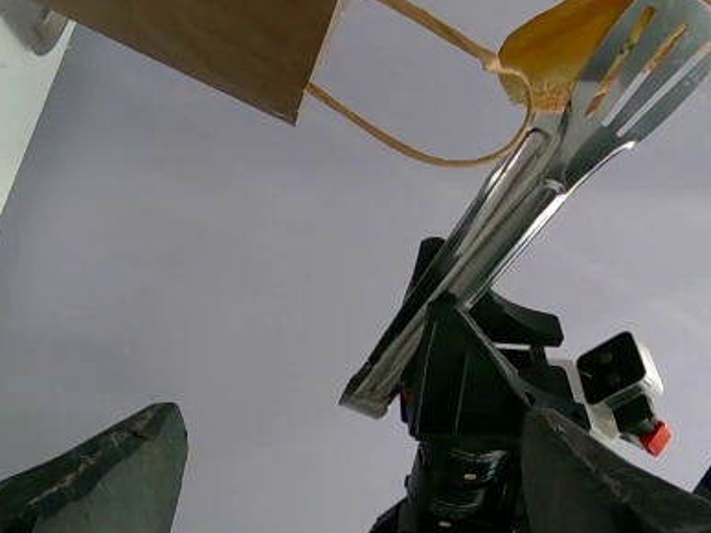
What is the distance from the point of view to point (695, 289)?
0.90 meters

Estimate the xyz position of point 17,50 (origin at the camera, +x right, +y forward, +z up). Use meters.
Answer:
(-0.305, 0.679, 0.194)

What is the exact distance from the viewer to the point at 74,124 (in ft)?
2.74

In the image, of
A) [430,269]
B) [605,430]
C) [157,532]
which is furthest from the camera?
[605,430]

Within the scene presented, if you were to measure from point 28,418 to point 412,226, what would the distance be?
1.750 ft

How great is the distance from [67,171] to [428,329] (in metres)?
0.62

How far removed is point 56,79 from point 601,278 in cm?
67.6

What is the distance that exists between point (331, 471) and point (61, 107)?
53.6cm

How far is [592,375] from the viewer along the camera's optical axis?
0.45 m

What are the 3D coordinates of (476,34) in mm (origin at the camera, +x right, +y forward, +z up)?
(139, 851, 264)

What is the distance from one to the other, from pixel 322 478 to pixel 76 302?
1.224 feet

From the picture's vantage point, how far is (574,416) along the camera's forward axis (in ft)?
1.35

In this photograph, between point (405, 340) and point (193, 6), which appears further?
point (405, 340)

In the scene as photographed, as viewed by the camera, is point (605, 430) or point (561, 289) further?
point (561, 289)

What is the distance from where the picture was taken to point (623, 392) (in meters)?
0.43

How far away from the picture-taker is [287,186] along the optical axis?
86.3cm

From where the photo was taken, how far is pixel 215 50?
30.3 centimetres

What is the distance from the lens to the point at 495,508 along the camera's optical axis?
47.4 cm

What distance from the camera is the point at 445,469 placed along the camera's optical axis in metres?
0.44

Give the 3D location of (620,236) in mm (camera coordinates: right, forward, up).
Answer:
(326, 887, 37)

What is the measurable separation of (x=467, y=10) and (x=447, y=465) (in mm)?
586

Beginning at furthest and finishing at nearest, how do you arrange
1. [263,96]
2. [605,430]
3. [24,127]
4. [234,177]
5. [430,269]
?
1. [234,177]
2. [24,127]
3. [605,430]
4. [430,269]
5. [263,96]

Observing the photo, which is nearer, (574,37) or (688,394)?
(574,37)
